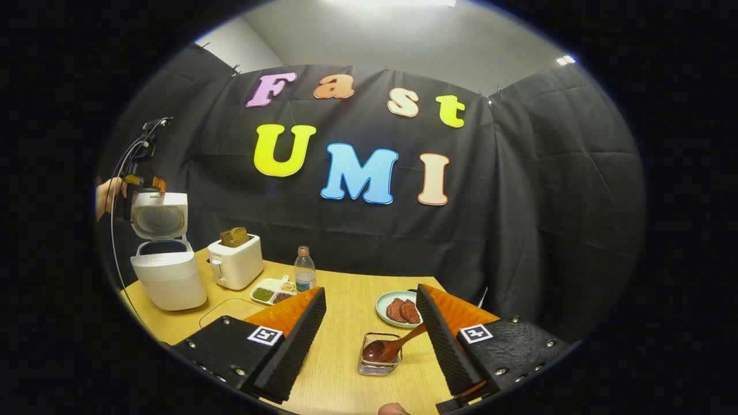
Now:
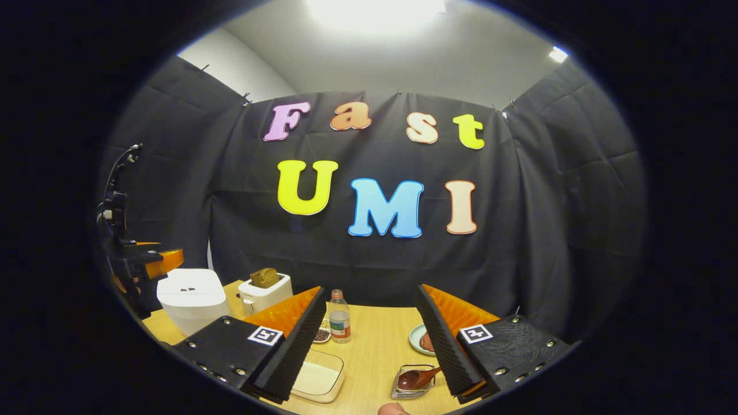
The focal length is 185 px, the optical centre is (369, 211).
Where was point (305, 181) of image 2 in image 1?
[282, 144]
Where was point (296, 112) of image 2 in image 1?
[282, 81]
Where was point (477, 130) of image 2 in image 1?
[459, 110]
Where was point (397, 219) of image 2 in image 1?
[369, 185]
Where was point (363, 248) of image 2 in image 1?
[334, 212]
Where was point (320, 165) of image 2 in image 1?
[299, 129]
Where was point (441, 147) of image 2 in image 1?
[421, 121]
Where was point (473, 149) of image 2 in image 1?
[452, 127]
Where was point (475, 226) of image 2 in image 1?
[446, 198]
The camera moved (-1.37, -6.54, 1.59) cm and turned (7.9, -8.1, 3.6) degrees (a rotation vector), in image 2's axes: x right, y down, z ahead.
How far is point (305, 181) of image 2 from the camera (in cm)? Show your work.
In image 1: (282, 144)
Lens distortion: too large to triangulate
Estimated depth ~ 87.3 cm
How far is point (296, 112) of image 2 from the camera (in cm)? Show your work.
In image 1: (282, 81)
Lens distortion: too large to triangulate
Estimated depth ~ 90.7 cm
